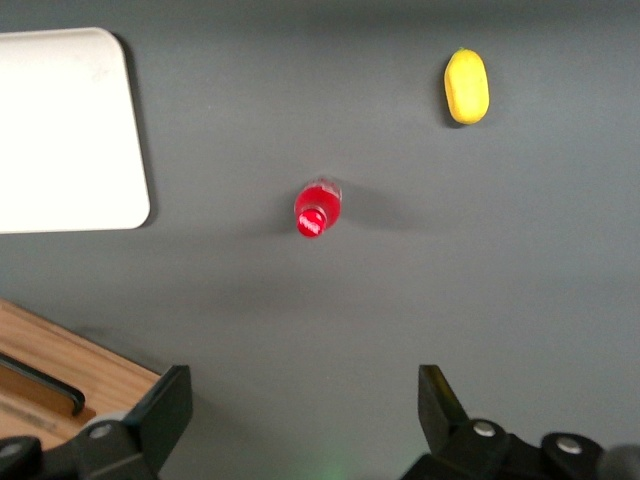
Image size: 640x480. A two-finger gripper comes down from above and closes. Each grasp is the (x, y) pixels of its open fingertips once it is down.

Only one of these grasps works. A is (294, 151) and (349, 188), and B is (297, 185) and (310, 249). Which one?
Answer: B

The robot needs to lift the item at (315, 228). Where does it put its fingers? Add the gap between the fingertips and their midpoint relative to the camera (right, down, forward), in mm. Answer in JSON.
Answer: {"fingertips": [[304, 182], [308, 249]], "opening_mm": 69, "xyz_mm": [-18, -24, 392]}

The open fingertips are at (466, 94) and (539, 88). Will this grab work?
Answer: No

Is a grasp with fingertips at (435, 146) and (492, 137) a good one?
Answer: No

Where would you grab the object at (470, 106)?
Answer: [[432, 76], [492, 99]]

